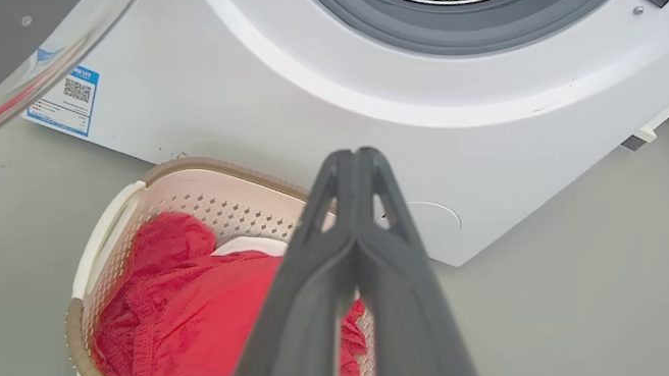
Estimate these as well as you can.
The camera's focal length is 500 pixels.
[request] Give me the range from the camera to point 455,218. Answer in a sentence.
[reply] The distance from the camera to point 455,218 is 659 millimeters.
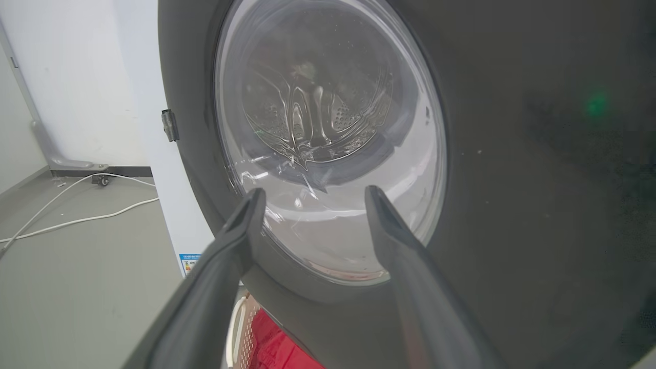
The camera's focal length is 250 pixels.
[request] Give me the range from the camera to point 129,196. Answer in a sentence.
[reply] The distance from the camera to point 129,196 is 946 millimeters.
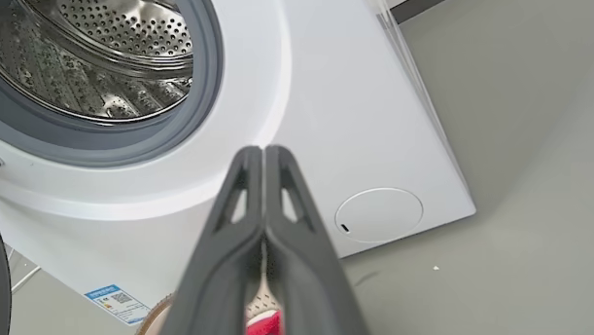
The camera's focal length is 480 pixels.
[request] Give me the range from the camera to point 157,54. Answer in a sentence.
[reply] The distance from the camera to point 157,54 is 904 millimeters.
